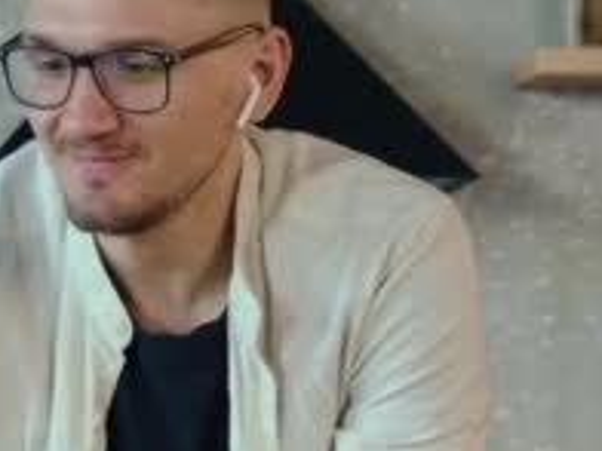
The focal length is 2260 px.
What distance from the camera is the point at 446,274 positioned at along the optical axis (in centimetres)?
180

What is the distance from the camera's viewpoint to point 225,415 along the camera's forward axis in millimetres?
1768

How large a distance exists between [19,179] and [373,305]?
308 millimetres

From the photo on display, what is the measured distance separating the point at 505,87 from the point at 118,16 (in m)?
1.60

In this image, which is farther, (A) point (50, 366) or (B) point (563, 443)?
(B) point (563, 443)

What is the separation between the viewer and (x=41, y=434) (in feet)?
5.64

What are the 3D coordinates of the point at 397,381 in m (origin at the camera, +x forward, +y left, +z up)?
(1.74, -0.07, -0.12)

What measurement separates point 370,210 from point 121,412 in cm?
26

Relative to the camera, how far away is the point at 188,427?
1758mm

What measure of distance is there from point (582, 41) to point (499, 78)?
0.14 m

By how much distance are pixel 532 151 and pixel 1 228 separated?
1.49 meters

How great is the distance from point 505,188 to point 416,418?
1.46m

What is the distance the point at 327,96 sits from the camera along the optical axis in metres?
3.00

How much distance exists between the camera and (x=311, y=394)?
1738 mm

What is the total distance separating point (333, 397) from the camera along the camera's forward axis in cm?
175

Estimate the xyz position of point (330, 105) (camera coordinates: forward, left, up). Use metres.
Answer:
(2.99, -0.04, 0.16)

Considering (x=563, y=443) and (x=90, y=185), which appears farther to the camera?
(x=563, y=443)

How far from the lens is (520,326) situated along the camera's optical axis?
3157mm

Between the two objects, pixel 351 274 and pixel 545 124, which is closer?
pixel 351 274

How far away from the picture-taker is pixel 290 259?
179 centimetres

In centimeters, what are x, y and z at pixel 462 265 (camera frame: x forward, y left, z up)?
(183, -13, -3)
